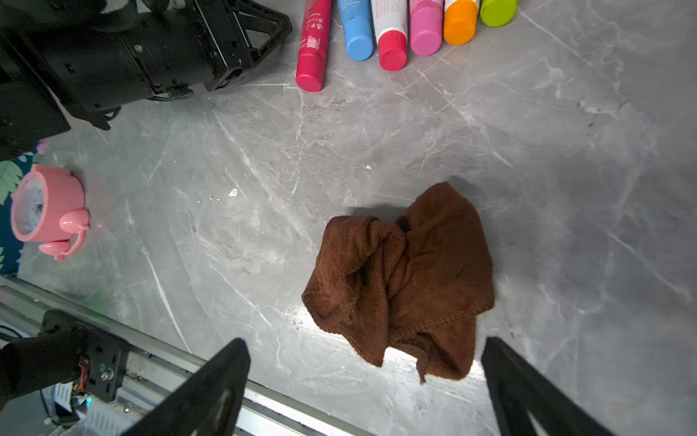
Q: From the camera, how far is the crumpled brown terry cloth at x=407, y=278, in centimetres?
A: Its depth is about 20.6 cm.
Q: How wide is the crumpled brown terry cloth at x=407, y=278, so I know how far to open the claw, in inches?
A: Close to 5.8 in.
